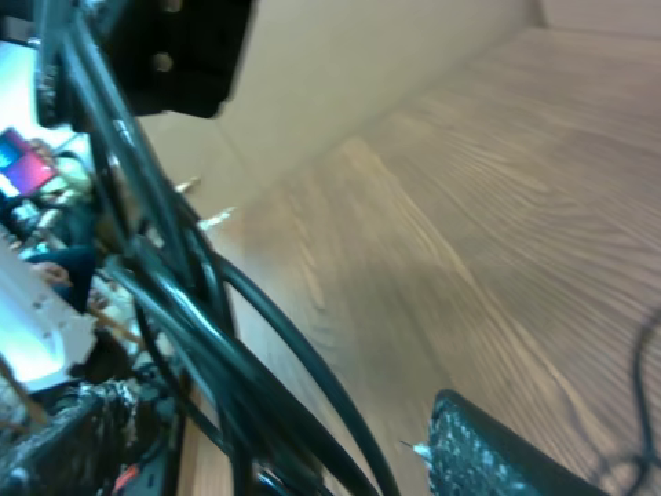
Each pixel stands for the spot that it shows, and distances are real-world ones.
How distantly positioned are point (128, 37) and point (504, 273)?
1.302ft

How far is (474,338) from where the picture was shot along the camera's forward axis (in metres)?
0.41

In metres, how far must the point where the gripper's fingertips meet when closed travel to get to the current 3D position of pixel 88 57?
0.09

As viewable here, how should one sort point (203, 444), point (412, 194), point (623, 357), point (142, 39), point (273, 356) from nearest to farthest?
point (142, 39) < point (623, 357) < point (203, 444) < point (273, 356) < point (412, 194)

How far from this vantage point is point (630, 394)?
31.6cm

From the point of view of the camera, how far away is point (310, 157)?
938 millimetres

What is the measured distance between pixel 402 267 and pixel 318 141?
473mm

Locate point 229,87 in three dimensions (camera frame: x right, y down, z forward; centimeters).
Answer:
(-4.2, -6.7, 18.2)

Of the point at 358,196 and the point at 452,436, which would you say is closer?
the point at 452,436

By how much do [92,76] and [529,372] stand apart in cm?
36.3

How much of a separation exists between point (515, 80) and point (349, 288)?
463 mm

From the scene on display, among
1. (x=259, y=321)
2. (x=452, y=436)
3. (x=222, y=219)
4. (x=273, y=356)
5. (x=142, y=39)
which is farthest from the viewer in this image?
(x=222, y=219)

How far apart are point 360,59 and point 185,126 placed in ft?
1.20

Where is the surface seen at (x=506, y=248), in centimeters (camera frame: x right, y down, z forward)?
(17.7, 0.1, 47.5)

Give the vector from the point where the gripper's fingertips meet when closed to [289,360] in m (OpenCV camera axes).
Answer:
(-0.037, 0.093, 0.413)

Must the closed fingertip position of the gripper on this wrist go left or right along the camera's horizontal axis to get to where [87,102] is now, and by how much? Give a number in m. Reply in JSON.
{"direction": "left", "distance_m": 0.046}

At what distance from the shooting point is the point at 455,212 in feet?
1.84

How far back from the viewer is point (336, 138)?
0.93 metres

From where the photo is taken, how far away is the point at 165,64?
161 mm

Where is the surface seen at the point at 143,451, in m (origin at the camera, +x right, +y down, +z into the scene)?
(-0.194, 0.212, 0.446)

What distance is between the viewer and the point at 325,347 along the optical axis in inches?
19.45

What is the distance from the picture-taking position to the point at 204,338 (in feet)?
0.33

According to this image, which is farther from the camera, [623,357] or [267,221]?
[267,221]

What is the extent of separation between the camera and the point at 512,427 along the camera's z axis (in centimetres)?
33.5

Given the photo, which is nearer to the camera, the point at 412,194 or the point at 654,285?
the point at 654,285

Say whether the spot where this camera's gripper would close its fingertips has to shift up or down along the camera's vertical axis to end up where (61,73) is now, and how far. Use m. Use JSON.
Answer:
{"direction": "up", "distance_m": 0.075}

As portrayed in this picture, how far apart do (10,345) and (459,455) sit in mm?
402
